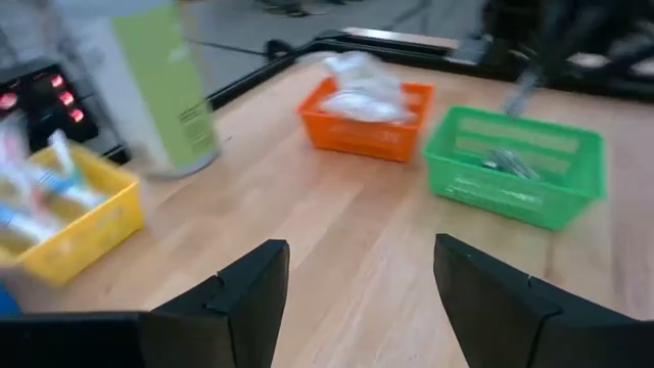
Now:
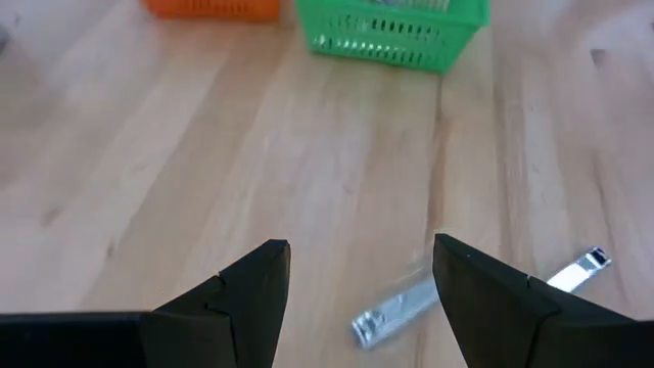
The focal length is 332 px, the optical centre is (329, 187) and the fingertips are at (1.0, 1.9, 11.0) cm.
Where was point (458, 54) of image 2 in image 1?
[571, 218]
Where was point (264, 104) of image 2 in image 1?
[387, 228]
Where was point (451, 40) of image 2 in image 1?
[563, 206]
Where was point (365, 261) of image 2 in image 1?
out of view
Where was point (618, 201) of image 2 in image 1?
out of view
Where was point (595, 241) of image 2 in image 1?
out of view
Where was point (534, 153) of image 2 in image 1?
out of view
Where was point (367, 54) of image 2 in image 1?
[482, 204]
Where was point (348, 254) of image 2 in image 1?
out of view
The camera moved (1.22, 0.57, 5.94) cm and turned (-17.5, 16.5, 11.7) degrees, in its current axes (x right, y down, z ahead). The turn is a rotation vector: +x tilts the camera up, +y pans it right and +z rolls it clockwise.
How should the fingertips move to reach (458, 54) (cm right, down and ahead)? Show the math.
In image 1: (571, 218)
Lens distortion: small
Corrected for the turn = (571, 218) rotated by (17.5, -16.5, -11.7) degrees = (444, 83)
Parallax in y = 83 − 54 = 29 px
Pixels from centre = 83 − 187 = -104 px
Depth = (focal length × move down − pixels from centre × move ahead) ÷ parallax = (332 × 0.57 − (-104) × 5.94) ÷ 29 = (189.24 − (-617.76)) ÷ 29 = 807 ÷ 29 = 27.8 cm
Right of the camera = (x − centre x) × depth ÷ focal length = (458 − 329) × 27.8 ÷ 332 = 10.8 cm
Down from the camera = (y − centre y) × depth ÷ focal length = (54 − 187) × 27.8 ÷ 332 = -11.1 cm
From the fingertips = (right, down, depth) − fingertips = (10.8, -11.1, 27.8) − (1.0, 1.9, 11.0) = (9.8, -13.0, 16.8) cm
Between the fingers? no
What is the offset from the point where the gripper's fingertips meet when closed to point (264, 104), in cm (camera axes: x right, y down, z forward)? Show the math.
In image 1: (387, 228)
Lens distortion: small
Corrected for the turn = (387, 228) rotated by (17.5, -16.5, -11.7) degrees = (287, 123)
Parallax in x = 287 − 264 = 23 px
Pixels from centre = 287 − 329 = -42 px
Depth = (focal length × move right − pixels from centre × move ahead) ÷ parallax = (332 × 1.22 − (-42) × 5.94) ÷ 23 = (405.04 − (-249.48)) ÷ 23 = 654.52 ÷ 23 = 28.5 cm
Right of the camera = (x − centre x) × depth ÷ focal length = (264 − 329) × 28.5 ÷ 332 = -5.6 cm
Down from the camera = (y − centre y) × depth ÷ focal length = (104 − 187) × 28.5 ÷ 332 = -7.1 cm
From the fingertips = (right, down, depth) − fingertips = (-5.6, -7.1, 28.5) − (1.0, 1.9, 11.0) = (-6.6, -9.0, 17.5) cm
Between the fingers? no
